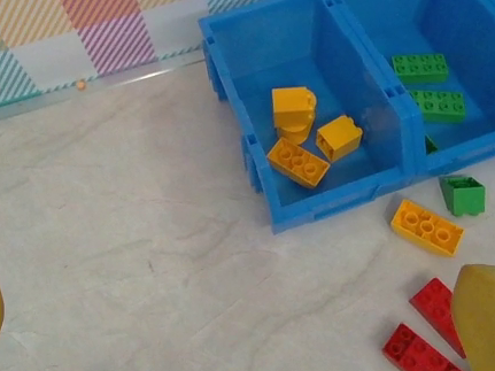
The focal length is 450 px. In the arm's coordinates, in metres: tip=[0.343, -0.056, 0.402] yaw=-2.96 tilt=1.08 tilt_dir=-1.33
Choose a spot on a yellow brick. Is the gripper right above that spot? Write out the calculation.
Yellow brick: pixel (339, 137)
Spot straight below the gripper: below the image
Error right in the image ≈ 0.097 m
Error up in the image ≈ 0.251 m
Image right, in the arm's axes = (cos(yaw), sin(yaw)) = (cos(-2.96), sin(-2.96)) = (-0.984, -0.181)
Image up, in the arm's axes = (-sin(yaw), cos(yaw)) = (0.181, -0.984)
Move = error right · image right + error up · image up = 0.097 · (-0.984, -0.181) + 0.251 · (0.181, -0.984) = (-0.050, -0.265) m
New position = tip + move = (0.343, -0.056) + (-0.050, -0.265) = (0.293, -0.321) m
Distance to move = √((-0.050)² + (-0.265)²) = 0.270 m
Lined up (within 0.02 m)? 0.270 ≥ 0.02, so no
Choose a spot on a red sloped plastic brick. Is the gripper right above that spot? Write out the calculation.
Red sloped plastic brick: pixel (431, 302)
Spot straight below the gripper: below the image
Error right in the image ≈ 0.159 m
Error up in the image ≈ 0.078 m
Image right, in the arm's axes = (cos(yaw), sin(yaw)) = (cos(-2.96), sin(-2.96)) = (-0.984, -0.181)
Image up, in the arm's axes = (-sin(yaw), cos(yaw)) = (0.181, -0.984)
Move = error right · image right + error up · image up = 0.159 · (-0.984, -0.181) + 0.078 · (0.181, -0.984) = (-0.142, -0.106) m
New position = tip + move = (0.343, -0.056) + (-0.142, -0.106) = (0.201, -0.162) m
Distance to move = √((-0.142)² + (-0.106)²) = 0.177 m
Lined up (within 0.02 m)? 0.177 ≥ 0.02, so no
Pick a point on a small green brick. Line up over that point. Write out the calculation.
Small green brick: pixel (464, 194)
Spot straight below the gripper: below the image
Error right in the image ≈ 0.215 m
Error up in the image ≈ 0.179 m
Image right, in the arm's axes = (cos(yaw), sin(yaw)) = (cos(-2.96), sin(-2.96)) = (-0.984, -0.181)
Image up, in the arm's axes = (-sin(yaw), cos(yaw)) = (0.181, -0.984)
Move = error right · image right + error up · image up = 0.215 · (-0.984, -0.181) + 0.179 · (0.181, -0.984) = (-0.179, -0.215) m
New position = tip + move = (0.343, -0.056) + (-0.179, -0.215) = (0.164, -0.271) m
Distance to move = √((-0.179)² + (-0.215)²) = 0.280 m
Lined up already (within 0.02 m)? 0.280 ≥ 0.02, so no
